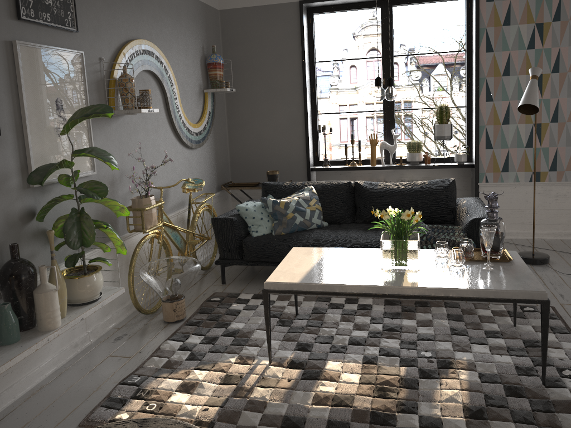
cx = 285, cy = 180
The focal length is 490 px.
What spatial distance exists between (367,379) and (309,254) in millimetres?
888

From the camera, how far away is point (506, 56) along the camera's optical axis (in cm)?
496

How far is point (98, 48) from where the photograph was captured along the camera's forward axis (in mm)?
3411

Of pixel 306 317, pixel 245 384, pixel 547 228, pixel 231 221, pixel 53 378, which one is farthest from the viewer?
pixel 547 228

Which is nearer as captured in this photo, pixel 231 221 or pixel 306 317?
pixel 306 317

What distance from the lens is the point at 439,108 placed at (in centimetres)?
517

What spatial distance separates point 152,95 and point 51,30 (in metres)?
1.21

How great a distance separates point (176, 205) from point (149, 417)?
2.35 m

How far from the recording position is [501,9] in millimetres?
4910

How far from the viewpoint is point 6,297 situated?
247 centimetres

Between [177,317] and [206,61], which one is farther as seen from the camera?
[206,61]

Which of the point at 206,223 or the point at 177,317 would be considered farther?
the point at 206,223

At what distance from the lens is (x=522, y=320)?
322 centimetres

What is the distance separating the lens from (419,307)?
3.49 meters

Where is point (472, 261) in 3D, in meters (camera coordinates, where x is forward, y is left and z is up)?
(2.90, -1.10, -0.48)

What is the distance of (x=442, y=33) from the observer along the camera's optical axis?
33713 mm

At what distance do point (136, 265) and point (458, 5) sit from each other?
3439cm

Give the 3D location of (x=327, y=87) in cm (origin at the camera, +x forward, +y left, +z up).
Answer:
(3612, -308, 678)

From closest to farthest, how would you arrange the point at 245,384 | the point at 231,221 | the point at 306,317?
the point at 245,384
the point at 306,317
the point at 231,221

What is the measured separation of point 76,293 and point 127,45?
188 cm

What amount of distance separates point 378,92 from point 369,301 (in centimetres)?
167

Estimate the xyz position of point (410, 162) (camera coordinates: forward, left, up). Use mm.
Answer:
(5530, -1397, 200)

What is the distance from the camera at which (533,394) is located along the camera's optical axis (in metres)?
2.39
